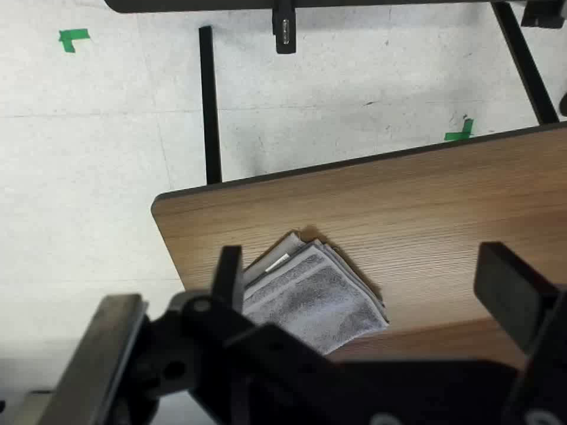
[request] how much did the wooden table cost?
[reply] can't tell its price from a photo.
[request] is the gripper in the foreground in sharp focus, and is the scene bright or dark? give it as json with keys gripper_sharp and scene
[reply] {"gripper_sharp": false, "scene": "bright"}
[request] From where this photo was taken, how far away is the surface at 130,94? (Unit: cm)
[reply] 115.8 cm
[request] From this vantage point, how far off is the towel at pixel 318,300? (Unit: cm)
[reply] 57.1 cm
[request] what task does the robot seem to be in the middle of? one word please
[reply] folding
